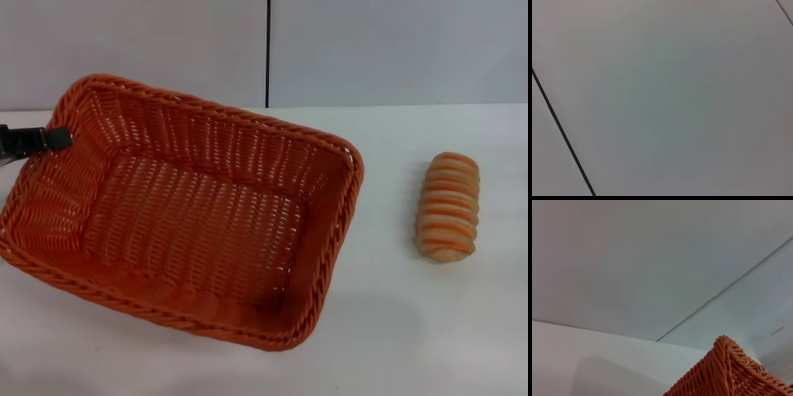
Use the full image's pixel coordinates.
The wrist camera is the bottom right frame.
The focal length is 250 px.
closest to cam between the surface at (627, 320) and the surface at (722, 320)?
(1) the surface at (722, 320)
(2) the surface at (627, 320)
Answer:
(2)
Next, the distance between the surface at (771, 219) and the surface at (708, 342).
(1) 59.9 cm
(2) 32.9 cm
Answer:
(2)
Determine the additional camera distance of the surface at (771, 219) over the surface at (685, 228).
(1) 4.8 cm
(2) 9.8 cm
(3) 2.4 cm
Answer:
(1)
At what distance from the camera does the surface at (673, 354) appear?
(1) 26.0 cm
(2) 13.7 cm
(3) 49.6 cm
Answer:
(3)
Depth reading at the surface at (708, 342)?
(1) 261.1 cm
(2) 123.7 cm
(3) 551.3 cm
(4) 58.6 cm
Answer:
(4)
